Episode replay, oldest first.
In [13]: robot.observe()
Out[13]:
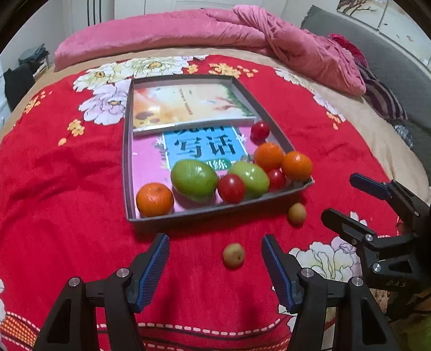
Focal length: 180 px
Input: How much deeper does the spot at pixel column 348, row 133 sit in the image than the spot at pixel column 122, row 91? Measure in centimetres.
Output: Approx. 4.8 cm
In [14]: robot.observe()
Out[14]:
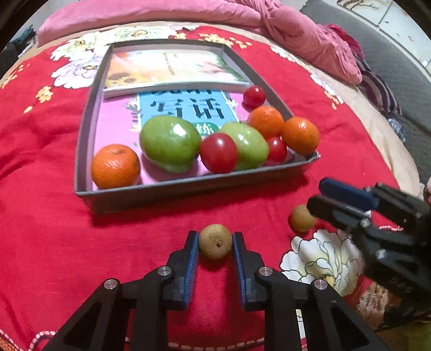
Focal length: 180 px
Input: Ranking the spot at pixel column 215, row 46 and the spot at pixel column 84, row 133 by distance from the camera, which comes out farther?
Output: The spot at pixel column 215, row 46
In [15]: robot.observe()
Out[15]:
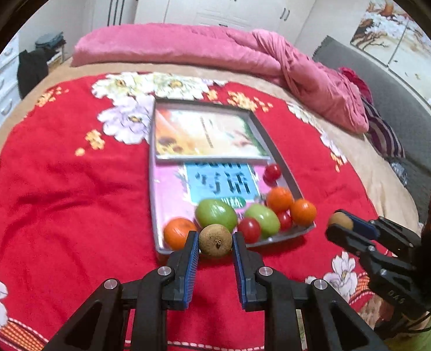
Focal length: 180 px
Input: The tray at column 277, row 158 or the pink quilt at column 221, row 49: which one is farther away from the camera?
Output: The pink quilt
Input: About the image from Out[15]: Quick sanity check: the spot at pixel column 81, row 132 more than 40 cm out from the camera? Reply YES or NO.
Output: NO
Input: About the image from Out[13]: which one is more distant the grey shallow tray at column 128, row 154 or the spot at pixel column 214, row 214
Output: The grey shallow tray at column 128, row 154
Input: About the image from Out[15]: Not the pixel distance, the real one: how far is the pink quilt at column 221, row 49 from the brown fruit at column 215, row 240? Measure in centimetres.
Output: Approx. 76.1 cm
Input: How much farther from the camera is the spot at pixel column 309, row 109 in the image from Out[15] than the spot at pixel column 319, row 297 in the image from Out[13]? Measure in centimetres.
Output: 61.0 cm
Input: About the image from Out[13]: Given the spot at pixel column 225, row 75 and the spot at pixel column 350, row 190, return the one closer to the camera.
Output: The spot at pixel column 350, row 190
